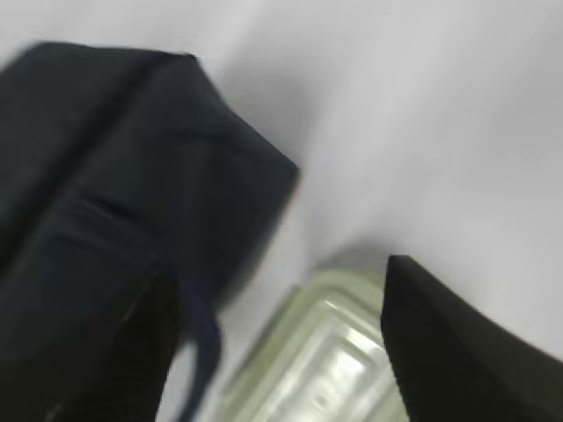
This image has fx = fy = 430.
axial distance tip to the lunch box at pixel (x=326, y=360): 0.094 m
side offset the lunch box at pixel (x=326, y=360): right by 0.030 m
